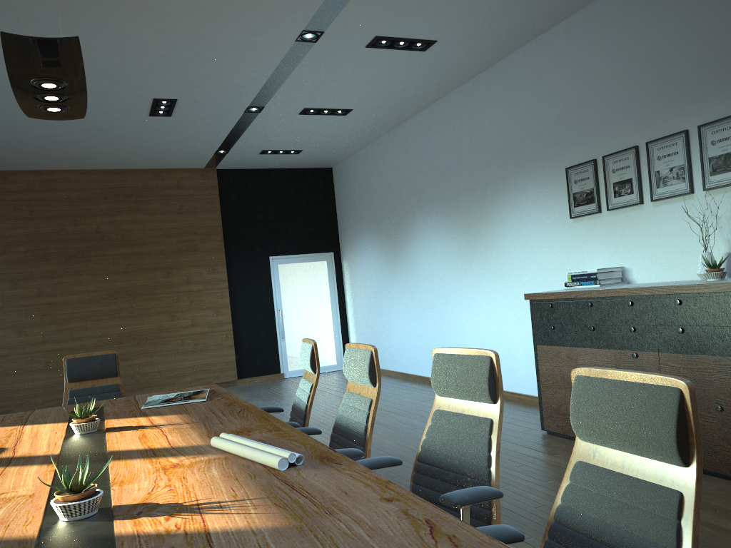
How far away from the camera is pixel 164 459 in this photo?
8.29ft

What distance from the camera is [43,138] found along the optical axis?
8.02 m

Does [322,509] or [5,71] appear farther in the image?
[5,71]

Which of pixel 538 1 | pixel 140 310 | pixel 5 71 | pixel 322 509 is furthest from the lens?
pixel 140 310

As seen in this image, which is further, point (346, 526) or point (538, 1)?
point (538, 1)

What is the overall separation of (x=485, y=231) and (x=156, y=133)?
4.45m

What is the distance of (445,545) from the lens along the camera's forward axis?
1429 millimetres

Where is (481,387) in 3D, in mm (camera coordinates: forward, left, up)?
(2408, -442, -320)

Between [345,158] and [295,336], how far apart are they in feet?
10.6

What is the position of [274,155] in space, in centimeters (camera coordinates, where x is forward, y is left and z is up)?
(1016, 146, 238)

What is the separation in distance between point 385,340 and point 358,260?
1563mm

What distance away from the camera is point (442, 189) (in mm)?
8131

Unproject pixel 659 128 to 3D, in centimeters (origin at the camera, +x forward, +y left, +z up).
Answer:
(501, -233, 139)

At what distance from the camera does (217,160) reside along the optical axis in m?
10.1

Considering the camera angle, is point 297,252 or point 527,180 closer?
point 527,180

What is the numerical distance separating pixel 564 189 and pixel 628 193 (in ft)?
2.69

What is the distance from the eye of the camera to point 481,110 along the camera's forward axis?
23.6 ft

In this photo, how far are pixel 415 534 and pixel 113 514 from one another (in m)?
0.96

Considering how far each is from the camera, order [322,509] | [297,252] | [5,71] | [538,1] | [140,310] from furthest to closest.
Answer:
[297,252] > [140,310] > [5,71] > [538,1] > [322,509]

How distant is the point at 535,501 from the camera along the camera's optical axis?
3.90 meters

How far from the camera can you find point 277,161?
34.9 feet

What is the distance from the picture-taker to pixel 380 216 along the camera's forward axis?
993cm

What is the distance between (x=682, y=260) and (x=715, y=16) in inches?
69.3
